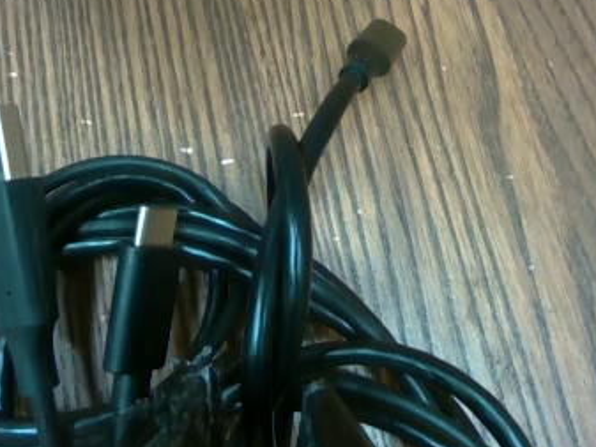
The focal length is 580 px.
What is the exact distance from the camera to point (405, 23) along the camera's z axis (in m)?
0.161

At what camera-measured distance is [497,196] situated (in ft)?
0.501

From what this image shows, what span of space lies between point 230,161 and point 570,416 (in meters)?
0.103

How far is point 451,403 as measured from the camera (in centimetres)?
12.0

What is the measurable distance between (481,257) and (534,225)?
0.017 m

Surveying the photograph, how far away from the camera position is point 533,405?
0.142 meters

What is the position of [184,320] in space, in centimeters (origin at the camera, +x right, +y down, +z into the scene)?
(-2.7, 2.3, 13.7)

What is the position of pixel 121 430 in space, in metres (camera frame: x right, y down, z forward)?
(-0.031, 0.036, 0.102)

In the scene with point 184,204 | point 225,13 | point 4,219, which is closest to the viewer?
point 4,219

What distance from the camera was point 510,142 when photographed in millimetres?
156

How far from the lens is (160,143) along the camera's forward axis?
0.146m

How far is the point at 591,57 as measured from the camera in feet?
0.540

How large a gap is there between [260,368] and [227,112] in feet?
0.250

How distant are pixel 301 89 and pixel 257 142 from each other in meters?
0.019

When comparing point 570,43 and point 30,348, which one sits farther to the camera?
point 570,43

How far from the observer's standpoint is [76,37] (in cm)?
15.0

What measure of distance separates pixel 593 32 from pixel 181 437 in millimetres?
161

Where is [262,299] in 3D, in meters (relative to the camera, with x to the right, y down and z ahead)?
(-0.006, 0.013, 0.097)

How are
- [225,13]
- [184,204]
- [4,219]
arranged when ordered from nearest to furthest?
[4,219]
[184,204]
[225,13]

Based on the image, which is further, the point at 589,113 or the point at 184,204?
the point at 589,113

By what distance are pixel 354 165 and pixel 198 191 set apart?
0.043 m

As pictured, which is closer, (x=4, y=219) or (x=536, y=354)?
(x=4, y=219)

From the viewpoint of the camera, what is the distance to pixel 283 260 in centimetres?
9.7
